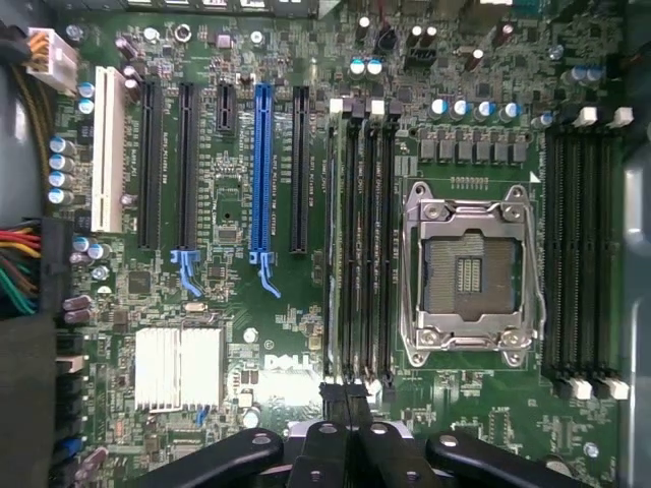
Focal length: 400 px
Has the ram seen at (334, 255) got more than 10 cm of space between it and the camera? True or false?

true

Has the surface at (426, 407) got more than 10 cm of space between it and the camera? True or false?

true

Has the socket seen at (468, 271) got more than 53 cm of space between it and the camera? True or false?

false

